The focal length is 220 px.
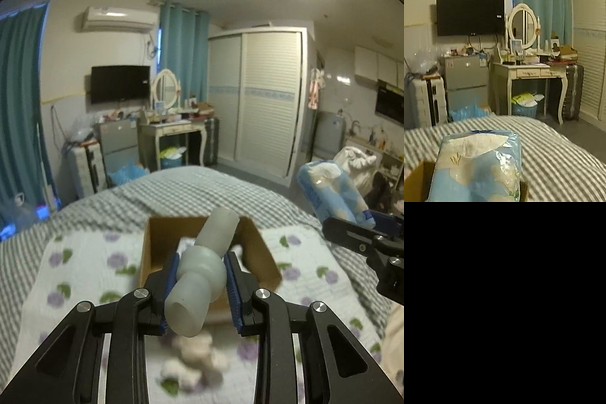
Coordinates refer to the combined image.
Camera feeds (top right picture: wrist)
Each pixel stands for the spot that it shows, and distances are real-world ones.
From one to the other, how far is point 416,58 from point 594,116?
2130 mm

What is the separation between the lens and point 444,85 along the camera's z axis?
186.2 cm

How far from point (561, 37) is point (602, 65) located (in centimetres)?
64.6

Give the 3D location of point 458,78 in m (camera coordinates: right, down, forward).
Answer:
(-0.411, -0.210, 1.925)

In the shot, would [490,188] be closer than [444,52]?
Yes

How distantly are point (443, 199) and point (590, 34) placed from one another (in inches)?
109.77

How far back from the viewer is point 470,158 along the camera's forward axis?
0.117 meters

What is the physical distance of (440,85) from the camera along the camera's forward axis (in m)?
1.834

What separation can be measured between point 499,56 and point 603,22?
52.05 inches

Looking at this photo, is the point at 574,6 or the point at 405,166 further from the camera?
the point at 574,6

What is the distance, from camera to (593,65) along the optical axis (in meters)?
2.526

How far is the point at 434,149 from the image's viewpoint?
61.2 centimetres

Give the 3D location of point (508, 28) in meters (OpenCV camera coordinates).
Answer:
(0.063, -0.819, 2.366)

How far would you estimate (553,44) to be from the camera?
2.623 metres

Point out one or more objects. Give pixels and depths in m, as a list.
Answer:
- dressing table [528,71]: 2.190 m
- blue flowered tissue pack [473,198]: 0.099 m

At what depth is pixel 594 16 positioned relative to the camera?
237.7 centimetres

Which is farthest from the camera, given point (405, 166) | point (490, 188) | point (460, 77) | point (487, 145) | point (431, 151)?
point (460, 77)

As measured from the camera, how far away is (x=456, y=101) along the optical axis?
1.964 meters
